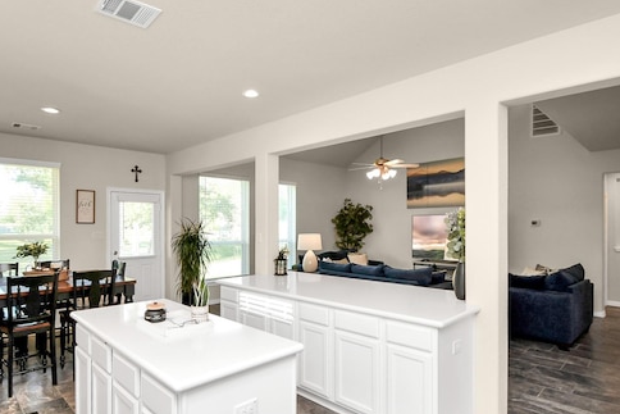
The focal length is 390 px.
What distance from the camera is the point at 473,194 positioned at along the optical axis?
289 centimetres

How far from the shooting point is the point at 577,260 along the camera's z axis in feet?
22.2

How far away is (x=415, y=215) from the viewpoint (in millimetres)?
8243

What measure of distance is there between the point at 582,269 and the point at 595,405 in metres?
2.90

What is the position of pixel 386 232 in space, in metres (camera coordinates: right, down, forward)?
(1.64, 0.57, 8.71)

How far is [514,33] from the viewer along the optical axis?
2633mm

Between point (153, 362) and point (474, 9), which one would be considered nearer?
point (153, 362)

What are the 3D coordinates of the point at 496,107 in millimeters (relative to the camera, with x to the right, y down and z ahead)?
(1260, -673, 2832)

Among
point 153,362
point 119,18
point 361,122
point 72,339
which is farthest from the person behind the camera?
point 72,339

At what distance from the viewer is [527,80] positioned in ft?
8.94

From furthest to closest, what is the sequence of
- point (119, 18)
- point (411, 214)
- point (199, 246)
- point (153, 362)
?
point (411, 214)
point (199, 246)
point (119, 18)
point (153, 362)

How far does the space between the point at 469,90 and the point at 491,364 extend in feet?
6.33

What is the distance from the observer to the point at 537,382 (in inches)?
143

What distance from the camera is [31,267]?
4.42 m

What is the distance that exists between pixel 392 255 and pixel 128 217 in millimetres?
5330

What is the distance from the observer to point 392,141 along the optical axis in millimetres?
8839

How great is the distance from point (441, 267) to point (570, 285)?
3106 millimetres

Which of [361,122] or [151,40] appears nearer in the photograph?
[151,40]

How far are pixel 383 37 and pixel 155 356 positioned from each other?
7.60 feet

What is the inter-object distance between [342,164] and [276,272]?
197 inches

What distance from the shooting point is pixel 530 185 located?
7314 mm

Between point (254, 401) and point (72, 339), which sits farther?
point (72, 339)

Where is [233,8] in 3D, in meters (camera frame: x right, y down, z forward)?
(-0.43, -1.10, 2.25)
